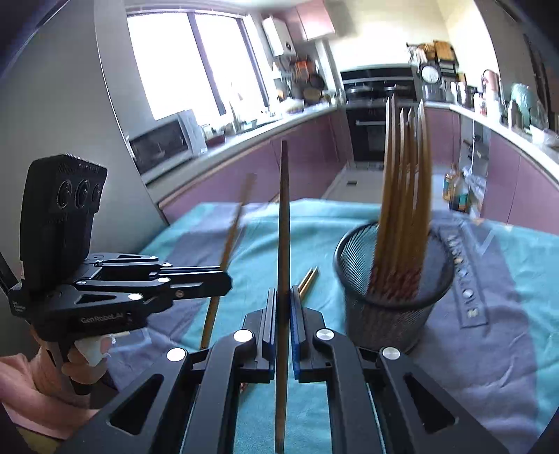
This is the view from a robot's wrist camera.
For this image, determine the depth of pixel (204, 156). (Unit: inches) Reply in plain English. In this image, the depth of pixel (204, 156) is roughly 31.9 inches.
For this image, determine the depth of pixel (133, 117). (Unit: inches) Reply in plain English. In this image, the depth of pixel (133, 117) is roughly 33.5 inches.
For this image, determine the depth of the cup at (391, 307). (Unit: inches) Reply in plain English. In this image, the depth of the cup at (391, 307) is roughly 4.1 inches.
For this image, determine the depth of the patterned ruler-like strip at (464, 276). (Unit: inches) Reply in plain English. In this image, the depth of the patterned ruler-like strip at (464, 276) is roughly 7.3 inches.
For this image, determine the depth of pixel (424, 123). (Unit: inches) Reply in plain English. In this image, the depth of pixel (424, 123) is roughly 5.0 inches.
